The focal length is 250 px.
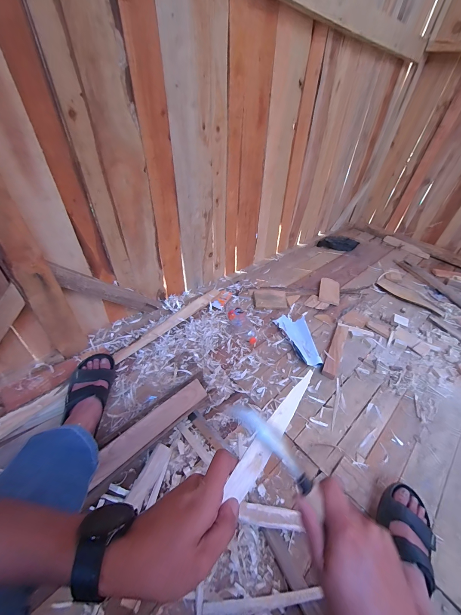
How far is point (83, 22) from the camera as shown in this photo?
0.515 meters

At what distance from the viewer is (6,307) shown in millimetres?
643

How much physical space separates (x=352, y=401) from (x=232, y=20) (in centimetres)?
119.2

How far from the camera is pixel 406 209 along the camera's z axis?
5.776 feet

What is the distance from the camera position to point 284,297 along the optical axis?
116.8cm

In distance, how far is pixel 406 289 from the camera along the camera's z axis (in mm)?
1352

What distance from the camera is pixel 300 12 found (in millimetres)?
829

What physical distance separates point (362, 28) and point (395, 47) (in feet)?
1.167

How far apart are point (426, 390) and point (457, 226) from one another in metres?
1.292

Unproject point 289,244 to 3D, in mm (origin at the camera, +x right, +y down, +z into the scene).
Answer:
(357, -381, 1533)

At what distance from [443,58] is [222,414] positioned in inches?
85.20

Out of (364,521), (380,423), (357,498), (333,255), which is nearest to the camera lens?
(364,521)

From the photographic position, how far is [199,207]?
93.8cm

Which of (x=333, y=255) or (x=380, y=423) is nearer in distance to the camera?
(x=380, y=423)

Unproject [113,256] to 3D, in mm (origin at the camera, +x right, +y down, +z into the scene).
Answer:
(-380, -167, 820)

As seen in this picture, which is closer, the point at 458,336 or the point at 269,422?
the point at 269,422

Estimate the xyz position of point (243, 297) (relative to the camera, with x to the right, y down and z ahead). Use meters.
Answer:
(0.059, -0.047, 1.179)

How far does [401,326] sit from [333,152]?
972mm

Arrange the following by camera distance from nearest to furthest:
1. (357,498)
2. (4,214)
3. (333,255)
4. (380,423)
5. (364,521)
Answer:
(364,521)
(4,214)
(357,498)
(380,423)
(333,255)

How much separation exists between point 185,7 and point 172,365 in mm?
963

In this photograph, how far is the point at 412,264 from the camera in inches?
61.37

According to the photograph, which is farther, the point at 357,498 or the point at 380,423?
the point at 380,423

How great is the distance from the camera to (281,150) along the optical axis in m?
1.089
